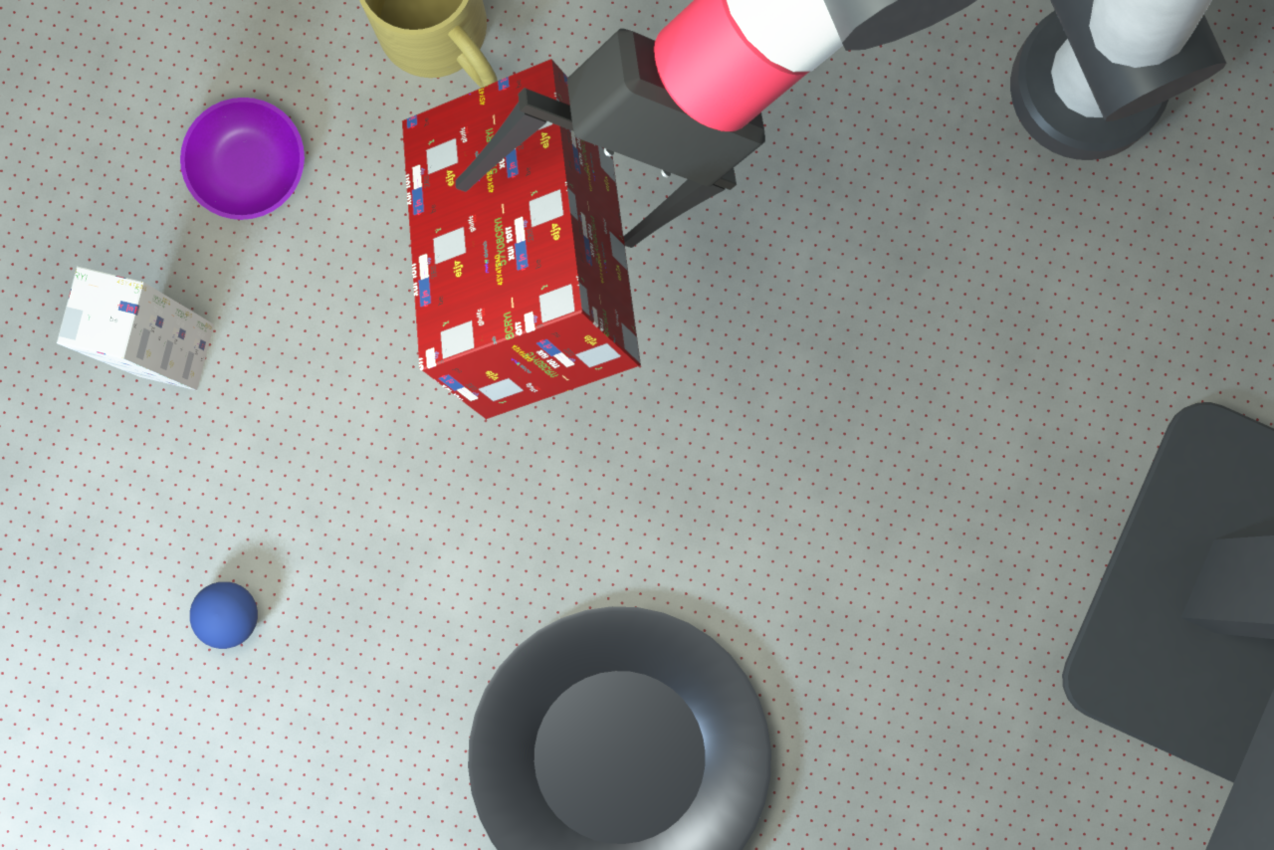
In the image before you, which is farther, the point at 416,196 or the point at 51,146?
the point at 51,146

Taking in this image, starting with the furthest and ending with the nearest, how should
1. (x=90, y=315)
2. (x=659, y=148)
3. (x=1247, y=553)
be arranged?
(x=1247, y=553), (x=90, y=315), (x=659, y=148)

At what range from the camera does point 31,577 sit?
124.0 centimetres

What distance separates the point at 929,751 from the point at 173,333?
1.786 feet

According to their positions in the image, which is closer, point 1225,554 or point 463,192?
point 463,192

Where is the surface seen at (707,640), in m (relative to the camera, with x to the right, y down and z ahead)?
(0.045, 0.138, 1.222)

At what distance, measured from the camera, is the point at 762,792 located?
47.82 inches

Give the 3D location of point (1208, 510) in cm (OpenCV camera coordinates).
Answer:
(36.9, 5.5, 123.4)

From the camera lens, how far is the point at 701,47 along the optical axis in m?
0.83

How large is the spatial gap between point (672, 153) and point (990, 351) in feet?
1.43

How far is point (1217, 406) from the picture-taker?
124.0 cm

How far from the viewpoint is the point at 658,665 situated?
4.030ft

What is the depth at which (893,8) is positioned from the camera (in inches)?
29.96

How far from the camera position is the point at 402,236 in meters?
1.26

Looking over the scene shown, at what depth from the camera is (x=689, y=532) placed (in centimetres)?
124.3

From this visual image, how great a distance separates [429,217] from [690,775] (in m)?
0.45

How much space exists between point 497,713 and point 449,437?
18.1cm

